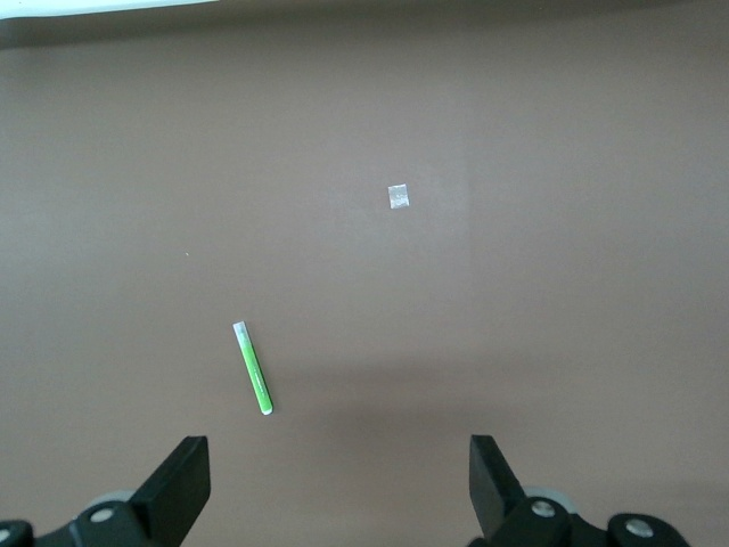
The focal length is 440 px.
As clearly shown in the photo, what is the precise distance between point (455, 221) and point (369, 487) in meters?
0.379

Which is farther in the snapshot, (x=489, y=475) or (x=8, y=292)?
(x=8, y=292)

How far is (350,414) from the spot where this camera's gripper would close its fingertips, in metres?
0.456

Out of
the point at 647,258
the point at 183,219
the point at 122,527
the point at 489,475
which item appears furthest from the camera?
the point at 183,219

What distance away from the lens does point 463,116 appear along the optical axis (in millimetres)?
575

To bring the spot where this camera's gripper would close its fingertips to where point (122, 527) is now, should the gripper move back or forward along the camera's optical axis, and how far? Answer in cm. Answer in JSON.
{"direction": "back", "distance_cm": 6.5}

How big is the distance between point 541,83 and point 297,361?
0.487 m

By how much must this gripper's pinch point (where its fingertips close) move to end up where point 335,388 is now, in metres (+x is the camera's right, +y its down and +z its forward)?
(-0.034, 0.087, 0.439)

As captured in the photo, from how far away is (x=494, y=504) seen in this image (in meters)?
0.120

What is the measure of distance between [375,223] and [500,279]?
0.181 metres

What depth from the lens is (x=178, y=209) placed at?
612 millimetres

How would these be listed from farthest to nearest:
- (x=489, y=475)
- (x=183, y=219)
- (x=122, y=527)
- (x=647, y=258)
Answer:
(x=183, y=219), (x=647, y=258), (x=489, y=475), (x=122, y=527)

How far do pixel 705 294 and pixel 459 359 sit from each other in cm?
32.2

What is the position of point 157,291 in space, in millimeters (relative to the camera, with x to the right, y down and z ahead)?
(-296, 18, 619)

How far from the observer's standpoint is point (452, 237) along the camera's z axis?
22.94 inches

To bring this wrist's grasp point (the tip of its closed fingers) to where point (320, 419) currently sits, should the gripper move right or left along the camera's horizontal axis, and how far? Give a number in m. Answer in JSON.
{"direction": "left", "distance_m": 0.055}

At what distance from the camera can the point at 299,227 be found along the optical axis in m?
0.599

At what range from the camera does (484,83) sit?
1.872 ft

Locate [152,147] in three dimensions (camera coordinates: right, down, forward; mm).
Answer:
(-301, -183, 612)

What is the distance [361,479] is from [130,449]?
1.105 ft

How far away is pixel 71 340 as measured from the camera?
0.634 m

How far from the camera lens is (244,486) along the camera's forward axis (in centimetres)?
62.0

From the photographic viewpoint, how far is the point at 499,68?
1.864 feet

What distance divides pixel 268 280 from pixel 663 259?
51.8cm

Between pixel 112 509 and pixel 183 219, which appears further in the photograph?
pixel 183 219

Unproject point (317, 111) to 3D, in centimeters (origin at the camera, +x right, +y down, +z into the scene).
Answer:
(-6.8, -22.4, 59.1)

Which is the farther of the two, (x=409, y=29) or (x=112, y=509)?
(x=409, y=29)
